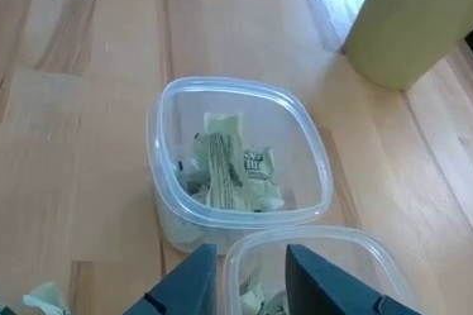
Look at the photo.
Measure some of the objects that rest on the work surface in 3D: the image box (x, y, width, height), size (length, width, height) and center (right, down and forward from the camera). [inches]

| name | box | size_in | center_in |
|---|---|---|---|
| clear plastic container | [148, 77, 186, 177] | [3.5, 3.5, 2.2] | [-0.2, 0.5, 8.5] |

